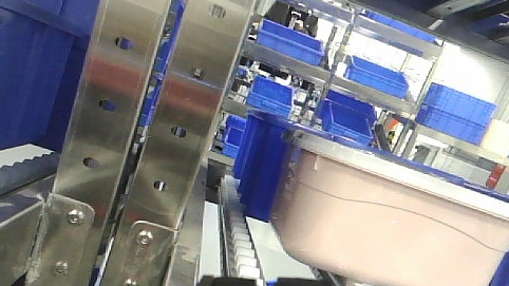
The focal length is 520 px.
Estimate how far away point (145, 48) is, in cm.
39.0
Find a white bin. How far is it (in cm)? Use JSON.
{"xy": [394, 230], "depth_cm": 61.3}
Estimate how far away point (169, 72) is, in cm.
40.4
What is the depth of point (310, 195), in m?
0.610
